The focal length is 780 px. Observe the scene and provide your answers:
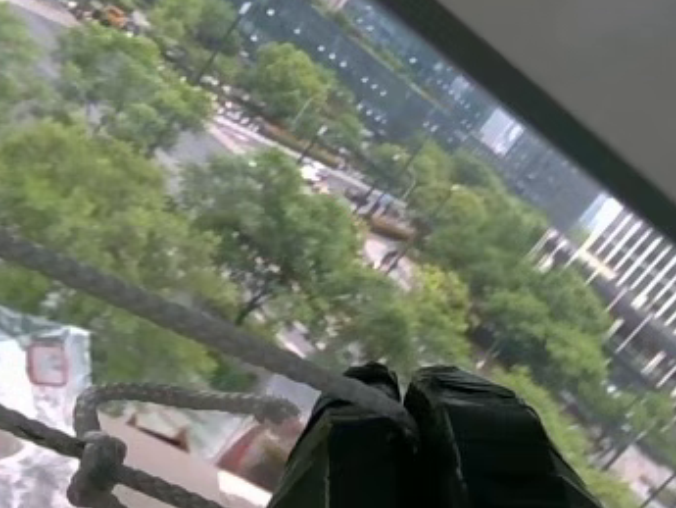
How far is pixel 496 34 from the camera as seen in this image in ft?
1.864

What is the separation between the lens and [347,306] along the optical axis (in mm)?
801

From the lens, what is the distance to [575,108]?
591 millimetres

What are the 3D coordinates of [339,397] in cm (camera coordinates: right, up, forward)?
(0.0, -1.6, 8.3)

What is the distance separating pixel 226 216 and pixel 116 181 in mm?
113

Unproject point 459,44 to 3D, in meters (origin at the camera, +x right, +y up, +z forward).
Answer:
(0.088, 0.152, 0.581)

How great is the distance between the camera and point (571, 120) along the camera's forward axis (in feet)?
1.981

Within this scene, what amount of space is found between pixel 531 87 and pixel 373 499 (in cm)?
56.4

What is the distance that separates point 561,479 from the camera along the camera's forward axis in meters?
0.067

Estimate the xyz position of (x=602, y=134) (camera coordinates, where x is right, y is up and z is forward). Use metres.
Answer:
(0.199, 0.089, 0.595)

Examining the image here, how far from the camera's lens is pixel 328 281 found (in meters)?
0.796

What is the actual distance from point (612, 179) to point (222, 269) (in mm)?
381

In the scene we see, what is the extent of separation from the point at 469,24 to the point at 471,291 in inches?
12.15

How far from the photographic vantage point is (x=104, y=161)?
0.763 meters

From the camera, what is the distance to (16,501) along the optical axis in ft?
1.280

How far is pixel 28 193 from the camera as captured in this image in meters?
0.761
